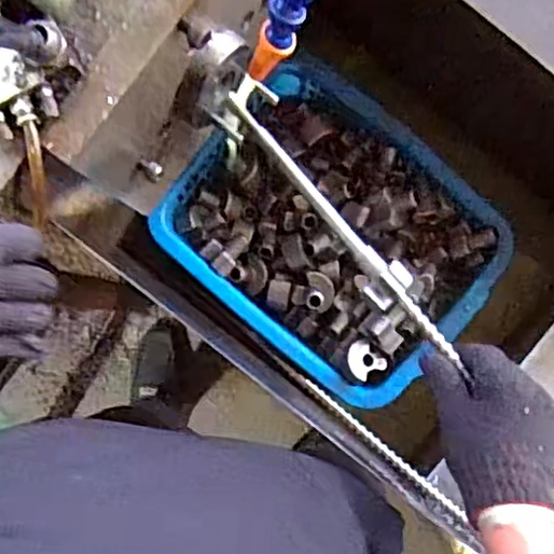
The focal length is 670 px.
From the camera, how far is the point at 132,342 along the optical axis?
1338 mm

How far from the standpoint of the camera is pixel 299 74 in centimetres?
74.0

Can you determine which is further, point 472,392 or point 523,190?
point 523,190

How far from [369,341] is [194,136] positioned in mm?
260

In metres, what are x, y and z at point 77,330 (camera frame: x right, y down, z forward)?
(-0.395, 0.115, 1.365)

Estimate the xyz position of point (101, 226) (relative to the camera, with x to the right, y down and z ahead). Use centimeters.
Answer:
(-17.7, -4.6, 71.8)

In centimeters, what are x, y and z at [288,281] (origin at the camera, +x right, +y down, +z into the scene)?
(1.4, 0.9, 72.6)

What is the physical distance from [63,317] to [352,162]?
81.8cm

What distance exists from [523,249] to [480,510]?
39.0 cm

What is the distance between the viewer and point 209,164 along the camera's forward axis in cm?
73.4

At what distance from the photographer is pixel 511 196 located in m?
0.772

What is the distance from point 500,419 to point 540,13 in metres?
1.123

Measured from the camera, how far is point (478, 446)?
0.476 meters

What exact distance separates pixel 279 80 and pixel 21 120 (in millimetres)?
330

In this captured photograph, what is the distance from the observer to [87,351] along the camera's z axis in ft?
4.482

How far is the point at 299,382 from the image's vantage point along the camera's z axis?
693 millimetres

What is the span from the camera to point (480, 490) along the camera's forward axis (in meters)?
0.464

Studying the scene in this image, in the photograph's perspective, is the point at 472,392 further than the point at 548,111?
No

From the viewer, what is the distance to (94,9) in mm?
499

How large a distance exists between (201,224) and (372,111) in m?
0.218
